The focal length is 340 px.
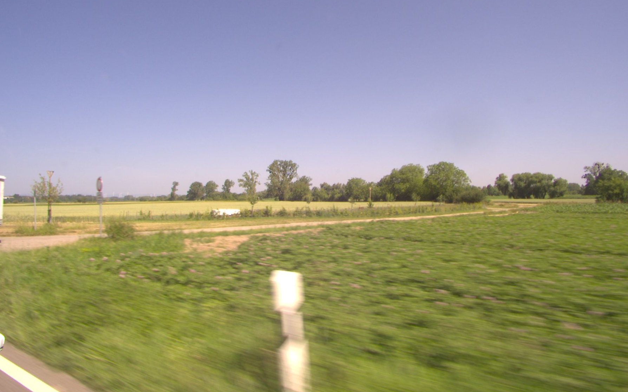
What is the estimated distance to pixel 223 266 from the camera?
27.4 ft

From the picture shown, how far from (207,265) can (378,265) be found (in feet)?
13.3

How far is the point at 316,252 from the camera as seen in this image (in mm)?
9444

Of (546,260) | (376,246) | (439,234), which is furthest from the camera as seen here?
(439,234)

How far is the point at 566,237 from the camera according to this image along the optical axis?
15888 millimetres

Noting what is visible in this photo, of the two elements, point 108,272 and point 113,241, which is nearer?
point 108,272

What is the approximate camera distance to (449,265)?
8.04 meters

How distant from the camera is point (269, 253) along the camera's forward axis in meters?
9.30

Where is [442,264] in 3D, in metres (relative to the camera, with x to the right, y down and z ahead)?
(3.08, 1.58, 8.32)

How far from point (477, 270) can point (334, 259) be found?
343 cm

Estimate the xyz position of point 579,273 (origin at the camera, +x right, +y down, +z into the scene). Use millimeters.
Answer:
(5807, 1627, 7597)

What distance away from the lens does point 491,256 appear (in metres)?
9.93

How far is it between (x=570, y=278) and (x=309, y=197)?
1648 inches

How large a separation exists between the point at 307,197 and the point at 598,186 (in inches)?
2341

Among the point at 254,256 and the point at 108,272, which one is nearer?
the point at 108,272

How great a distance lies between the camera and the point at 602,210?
48.1 metres

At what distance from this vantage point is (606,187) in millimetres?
67127

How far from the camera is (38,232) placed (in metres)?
18.9

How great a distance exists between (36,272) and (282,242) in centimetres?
616

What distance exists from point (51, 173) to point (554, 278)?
32.0 metres

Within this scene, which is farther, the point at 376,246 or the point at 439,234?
the point at 439,234

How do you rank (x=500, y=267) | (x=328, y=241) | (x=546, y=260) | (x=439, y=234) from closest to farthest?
(x=500, y=267)
(x=546, y=260)
(x=328, y=241)
(x=439, y=234)

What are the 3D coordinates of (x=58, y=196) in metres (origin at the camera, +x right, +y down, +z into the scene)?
(-19.83, 0.06, 26.50)
